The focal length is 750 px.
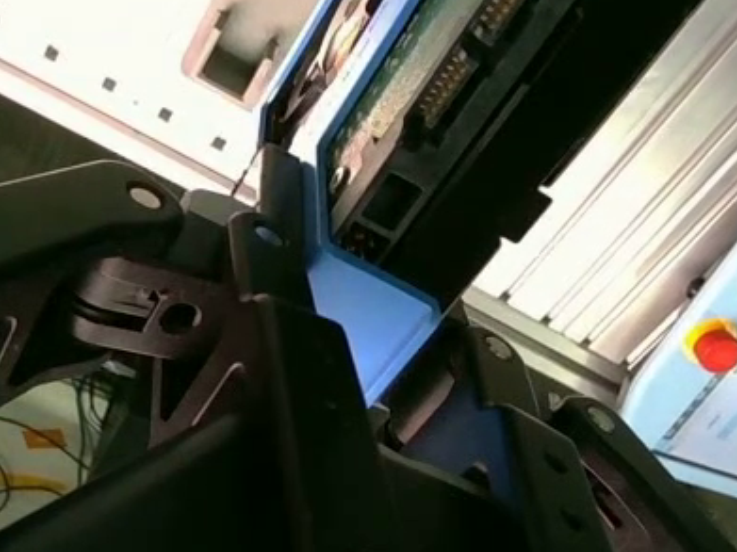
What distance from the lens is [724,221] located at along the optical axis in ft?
1.785

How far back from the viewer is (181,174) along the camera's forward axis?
1.625ft

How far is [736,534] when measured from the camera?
6.405ft

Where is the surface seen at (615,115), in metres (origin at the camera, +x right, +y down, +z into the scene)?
(0.157, -0.102, 0.499)

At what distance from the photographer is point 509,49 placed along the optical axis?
11.8 cm

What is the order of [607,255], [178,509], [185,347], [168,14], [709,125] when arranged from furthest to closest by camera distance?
[607,255], [709,125], [168,14], [185,347], [178,509]

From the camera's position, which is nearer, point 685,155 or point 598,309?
point 685,155

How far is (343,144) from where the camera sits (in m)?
0.151

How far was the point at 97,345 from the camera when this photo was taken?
0.104 meters

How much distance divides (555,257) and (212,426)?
492mm

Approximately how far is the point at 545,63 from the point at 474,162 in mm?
19

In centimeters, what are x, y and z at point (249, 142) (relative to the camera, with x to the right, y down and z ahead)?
(-7.9, -8.9, 49.1)

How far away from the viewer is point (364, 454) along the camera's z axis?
0.082 meters

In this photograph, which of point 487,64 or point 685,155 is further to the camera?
point 685,155

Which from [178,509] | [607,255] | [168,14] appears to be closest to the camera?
[178,509]

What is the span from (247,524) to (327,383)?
21 millimetres

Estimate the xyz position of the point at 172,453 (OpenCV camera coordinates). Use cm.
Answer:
(-2.0, 1.8, 7.6)

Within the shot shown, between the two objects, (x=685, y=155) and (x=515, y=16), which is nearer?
(x=515, y=16)

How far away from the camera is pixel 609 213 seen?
53.5cm

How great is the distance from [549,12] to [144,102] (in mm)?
402

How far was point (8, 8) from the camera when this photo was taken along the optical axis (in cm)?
43.5

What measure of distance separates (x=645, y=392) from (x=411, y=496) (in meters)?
0.520

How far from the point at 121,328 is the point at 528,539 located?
6.1 centimetres
